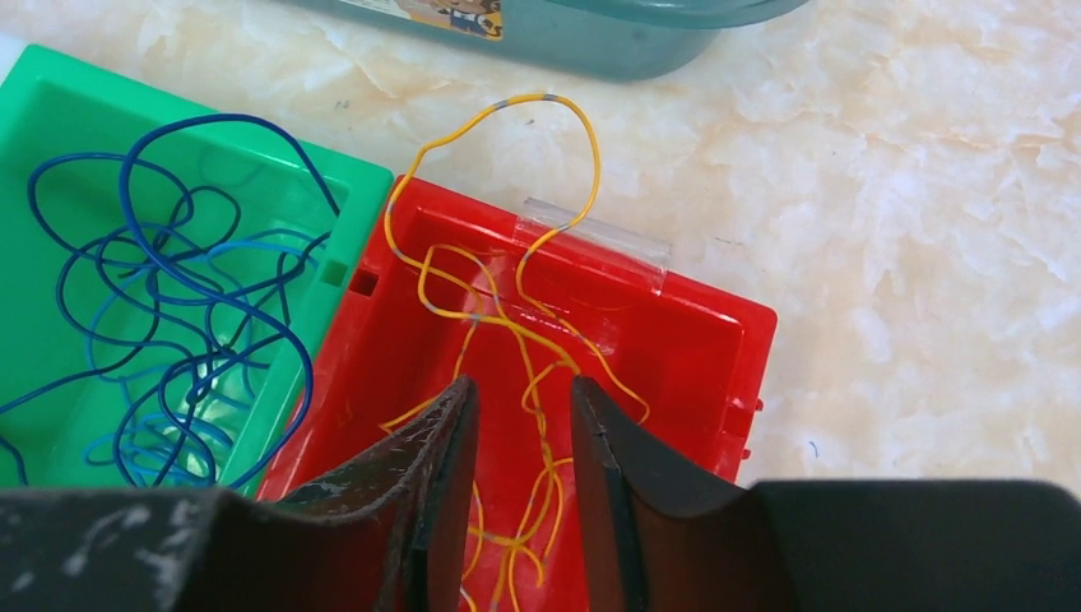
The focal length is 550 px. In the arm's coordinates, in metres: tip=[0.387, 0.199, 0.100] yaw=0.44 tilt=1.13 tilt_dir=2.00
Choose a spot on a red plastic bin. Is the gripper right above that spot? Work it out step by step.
Red plastic bin: pixel (681, 337)
Spot straight below the gripper: (524, 409)
Error right in the picture ≈ 0.048 m
Error up in the picture ≈ 0.017 m
Picture right, in the arm's axes = (cos(yaw), sin(yaw)) = (cos(0.44), sin(0.44)) = (0.905, 0.426)
Picture up, in the arm's axes = (-sin(yaw), cos(yaw)) = (-0.426, 0.905)
Move = error right × picture right + error up × picture up = 0.048 × (0.905, 0.426) + 0.017 × (-0.426, 0.905) = (0.036, 0.036) m
Goal = tip + move = (0.387, 0.199) + (0.036, 0.036) = (0.423, 0.235) m
Length of the move = √(0.036² + 0.036²) = 0.051 m
Lined up (within 0.02 m)? 0.051 ≥ 0.02, so no
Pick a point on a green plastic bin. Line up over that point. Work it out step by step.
Green plastic bin: pixel (77, 109)
Spot straight below the gripper: (524, 409)
Error right in the picture ≈ -0.138 m
Error up in the picture ≈ 0.084 m
Picture right, in the arm's axes = (cos(yaw), sin(yaw)) = (cos(0.44), sin(0.44)) = (0.905, 0.426)
Picture up, in the arm's axes = (-sin(yaw), cos(yaw)) = (-0.426, 0.905)
Move = error right × picture right + error up × picture up = -0.138 × (0.905, 0.426) + 0.084 × (-0.426, 0.905) = (-0.161, 0.017) m
Goal = tip + move = (0.387, 0.199) + (-0.161, 0.017) = (0.226, 0.216) m
Length of the move = √((-0.161)² + 0.017²) = 0.162 m
Lined up before the move (within 0.02 m)? 0.162 ≥ 0.02, so no
